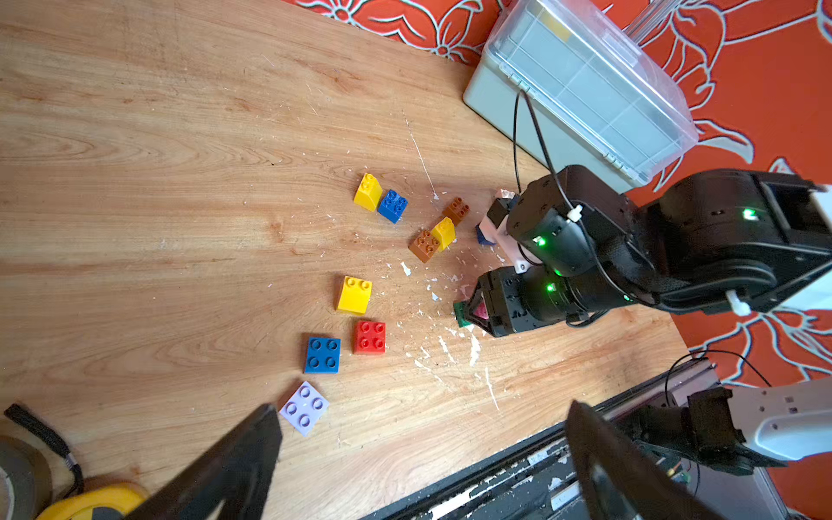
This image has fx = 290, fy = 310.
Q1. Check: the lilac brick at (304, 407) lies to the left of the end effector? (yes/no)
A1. yes

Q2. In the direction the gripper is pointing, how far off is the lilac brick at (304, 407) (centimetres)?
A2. 11.7 cm

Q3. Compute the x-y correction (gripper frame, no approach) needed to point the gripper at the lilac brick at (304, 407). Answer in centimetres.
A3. 10.7 cm to the left; 15.4 cm down

